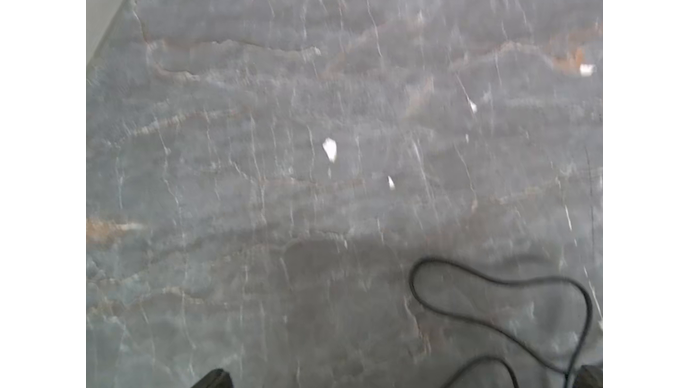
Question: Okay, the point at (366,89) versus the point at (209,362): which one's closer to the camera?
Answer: The point at (209,362).

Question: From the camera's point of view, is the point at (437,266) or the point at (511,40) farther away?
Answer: The point at (511,40).

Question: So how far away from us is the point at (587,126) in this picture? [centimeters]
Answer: 14.2 cm.

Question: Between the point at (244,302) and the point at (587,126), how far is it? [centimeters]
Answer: 16.8 cm.

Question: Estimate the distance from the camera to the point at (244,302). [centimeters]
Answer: 15.4 cm.

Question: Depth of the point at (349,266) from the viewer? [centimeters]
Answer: 14.8 cm.

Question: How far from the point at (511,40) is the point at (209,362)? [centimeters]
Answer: 19.6 cm.

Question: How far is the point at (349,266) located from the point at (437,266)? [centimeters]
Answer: 3.7 cm.

